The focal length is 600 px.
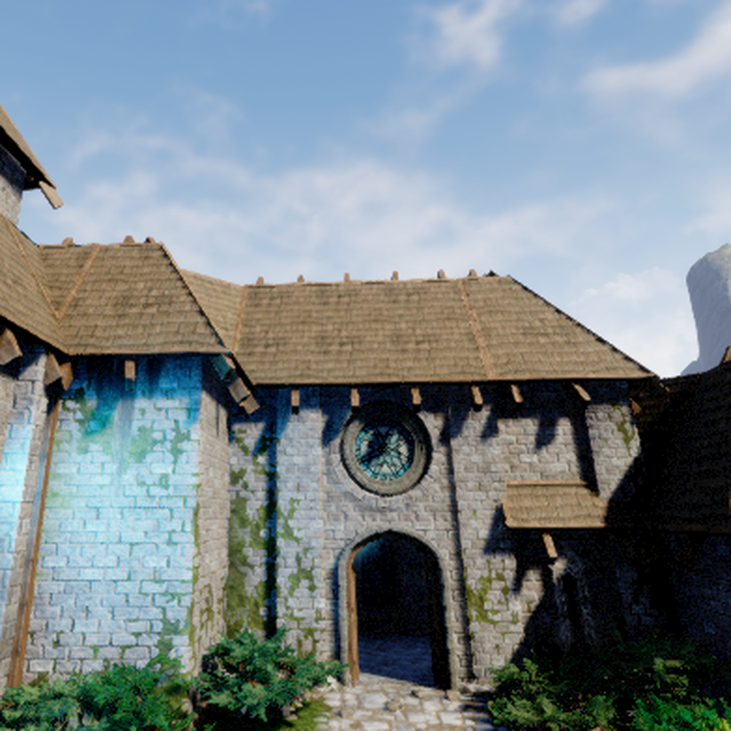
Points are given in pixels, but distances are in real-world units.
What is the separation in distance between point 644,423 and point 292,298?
28.8ft

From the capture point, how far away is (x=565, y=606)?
523 inches

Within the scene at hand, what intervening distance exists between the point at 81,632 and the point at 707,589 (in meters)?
11.0

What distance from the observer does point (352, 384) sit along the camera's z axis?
13659mm

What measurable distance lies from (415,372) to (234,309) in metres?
5.04

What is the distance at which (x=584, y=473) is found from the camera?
1403 cm

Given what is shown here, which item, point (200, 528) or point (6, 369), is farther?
point (200, 528)

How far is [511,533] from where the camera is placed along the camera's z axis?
13.5 m

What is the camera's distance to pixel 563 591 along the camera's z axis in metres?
13.3

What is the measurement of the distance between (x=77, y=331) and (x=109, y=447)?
233 cm

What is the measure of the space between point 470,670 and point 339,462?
4.56 m

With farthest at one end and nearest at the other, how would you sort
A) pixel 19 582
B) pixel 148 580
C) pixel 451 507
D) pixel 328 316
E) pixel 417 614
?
pixel 417 614 → pixel 328 316 → pixel 451 507 → pixel 148 580 → pixel 19 582

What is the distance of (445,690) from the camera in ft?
42.3

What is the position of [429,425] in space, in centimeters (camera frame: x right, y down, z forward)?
(131, 124, 1396)

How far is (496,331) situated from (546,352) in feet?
3.97

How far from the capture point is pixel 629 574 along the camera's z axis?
13428mm

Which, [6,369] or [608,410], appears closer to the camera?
[6,369]

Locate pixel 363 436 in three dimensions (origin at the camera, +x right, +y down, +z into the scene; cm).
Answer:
(-13, 153, 1411)

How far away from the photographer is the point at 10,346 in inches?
331

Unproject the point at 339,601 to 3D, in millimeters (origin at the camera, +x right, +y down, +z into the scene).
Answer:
(-643, 4681, 13006)

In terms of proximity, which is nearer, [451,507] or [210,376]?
[210,376]

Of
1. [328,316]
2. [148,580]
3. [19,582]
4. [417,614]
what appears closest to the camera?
[19,582]

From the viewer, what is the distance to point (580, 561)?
1354 cm
